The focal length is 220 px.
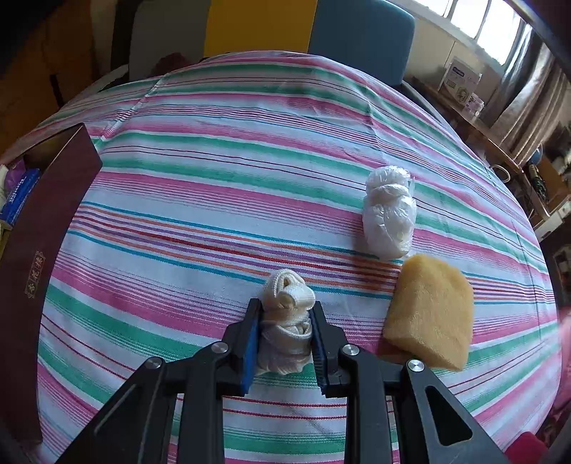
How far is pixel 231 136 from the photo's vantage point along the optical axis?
19.9 centimetres

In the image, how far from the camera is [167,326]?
0.353 feet

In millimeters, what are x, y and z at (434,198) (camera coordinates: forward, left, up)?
(206, -175, 60)

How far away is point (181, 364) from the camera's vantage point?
0.071 m

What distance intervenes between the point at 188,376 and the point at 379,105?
0.381 metres

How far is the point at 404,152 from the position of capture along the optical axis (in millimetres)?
238

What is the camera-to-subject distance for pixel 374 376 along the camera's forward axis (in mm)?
62

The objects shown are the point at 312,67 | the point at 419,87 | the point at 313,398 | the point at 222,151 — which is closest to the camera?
the point at 313,398

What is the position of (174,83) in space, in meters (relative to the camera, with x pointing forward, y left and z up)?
(0.250, 0.181, 0.275)

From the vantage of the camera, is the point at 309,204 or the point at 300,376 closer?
the point at 300,376

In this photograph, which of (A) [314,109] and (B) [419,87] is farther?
(B) [419,87]

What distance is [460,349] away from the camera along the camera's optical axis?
0.291ft

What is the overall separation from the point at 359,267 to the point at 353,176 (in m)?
0.096

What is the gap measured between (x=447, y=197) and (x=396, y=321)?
0.203 m

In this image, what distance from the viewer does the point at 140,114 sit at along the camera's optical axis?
0.687 feet

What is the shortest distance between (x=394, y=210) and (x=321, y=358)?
0.373 ft

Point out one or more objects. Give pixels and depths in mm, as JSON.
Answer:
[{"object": "yellow sponge", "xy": [428, 314], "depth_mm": 100}]

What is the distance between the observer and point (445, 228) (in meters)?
0.187
